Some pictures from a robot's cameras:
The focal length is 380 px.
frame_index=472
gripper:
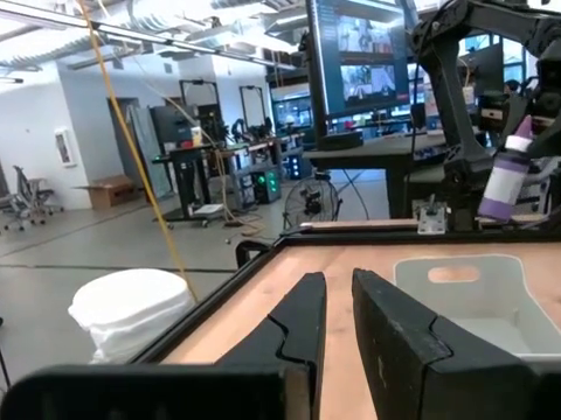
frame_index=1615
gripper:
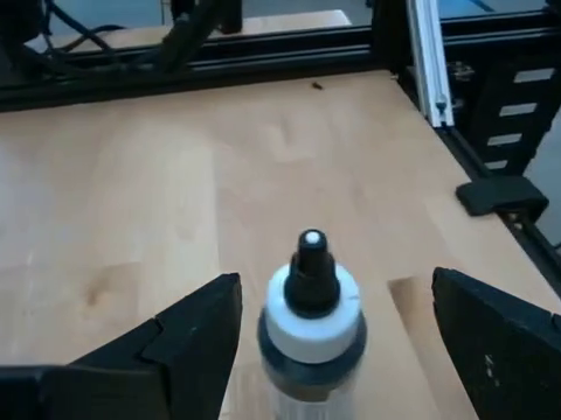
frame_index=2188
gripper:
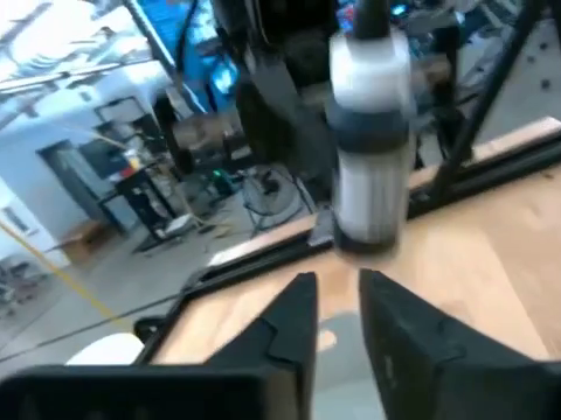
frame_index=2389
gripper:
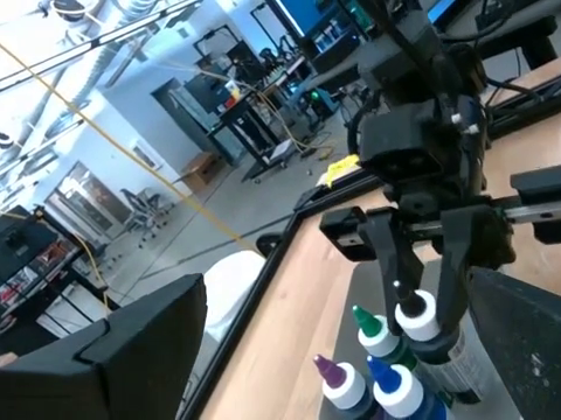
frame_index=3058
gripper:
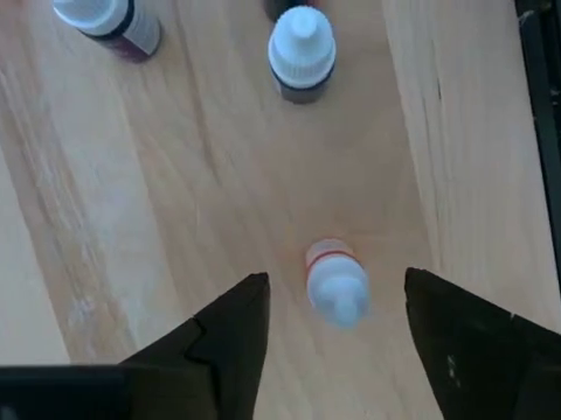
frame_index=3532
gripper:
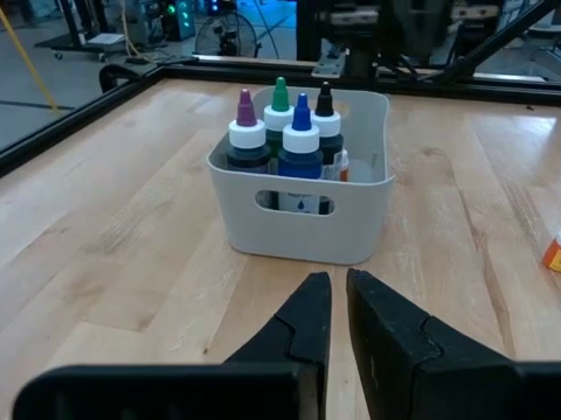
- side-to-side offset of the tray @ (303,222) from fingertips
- left by 0.008 m
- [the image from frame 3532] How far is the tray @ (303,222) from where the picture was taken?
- 0.286 m
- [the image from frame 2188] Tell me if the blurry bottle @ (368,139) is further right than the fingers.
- yes
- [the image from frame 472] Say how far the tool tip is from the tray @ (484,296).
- 0.406 m
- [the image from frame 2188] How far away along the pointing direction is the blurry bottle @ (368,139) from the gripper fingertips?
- 0.040 m
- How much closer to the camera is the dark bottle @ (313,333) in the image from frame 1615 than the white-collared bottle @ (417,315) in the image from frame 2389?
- 0.134 m
